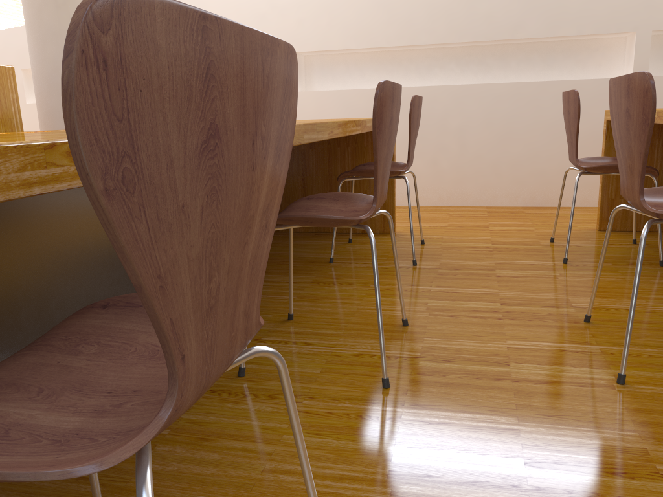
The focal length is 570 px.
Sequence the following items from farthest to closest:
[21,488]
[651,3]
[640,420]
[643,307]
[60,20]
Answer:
[651,3], [60,20], [643,307], [640,420], [21,488]

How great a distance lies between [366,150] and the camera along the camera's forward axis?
2.98 m

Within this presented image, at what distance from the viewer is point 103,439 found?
462mm

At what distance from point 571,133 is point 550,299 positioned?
0.83 m

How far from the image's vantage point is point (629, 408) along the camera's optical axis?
121cm

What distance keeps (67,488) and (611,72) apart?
151 inches

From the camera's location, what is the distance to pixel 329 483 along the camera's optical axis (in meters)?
0.99

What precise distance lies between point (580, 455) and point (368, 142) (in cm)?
215

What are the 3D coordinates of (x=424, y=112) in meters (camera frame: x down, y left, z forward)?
(-0.90, -0.61, 3.79)

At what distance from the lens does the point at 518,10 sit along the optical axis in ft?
11.6

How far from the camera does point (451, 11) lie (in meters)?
3.62

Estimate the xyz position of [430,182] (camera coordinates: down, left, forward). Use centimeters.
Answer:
(-45, -67, 389)

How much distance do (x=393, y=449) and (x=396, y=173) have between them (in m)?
1.49

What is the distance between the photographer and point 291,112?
610mm

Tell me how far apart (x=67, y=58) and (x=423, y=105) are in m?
3.67

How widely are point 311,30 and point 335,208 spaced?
104 inches

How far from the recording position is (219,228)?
451mm

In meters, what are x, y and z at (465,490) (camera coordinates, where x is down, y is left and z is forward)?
(0.41, -0.22, 0.96)

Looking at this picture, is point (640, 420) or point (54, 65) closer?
point (640, 420)

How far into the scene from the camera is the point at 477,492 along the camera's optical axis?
959mm

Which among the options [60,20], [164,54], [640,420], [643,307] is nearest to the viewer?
[164,54]

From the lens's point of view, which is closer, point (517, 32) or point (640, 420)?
point (640, 420)

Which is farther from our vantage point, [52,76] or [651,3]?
[651,3]
